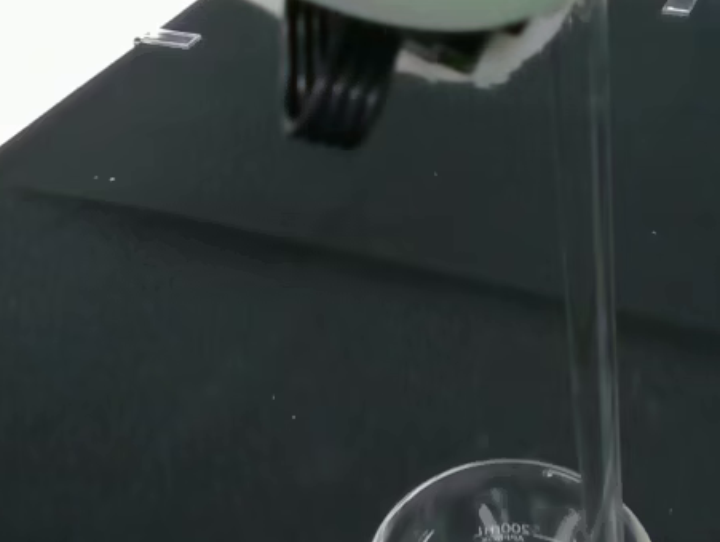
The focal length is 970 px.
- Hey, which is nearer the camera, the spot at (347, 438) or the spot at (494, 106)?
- The spot at (347, 438)
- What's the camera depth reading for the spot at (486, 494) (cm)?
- 25.0 centimeters
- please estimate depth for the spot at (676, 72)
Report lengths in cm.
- 57.4 centimeters
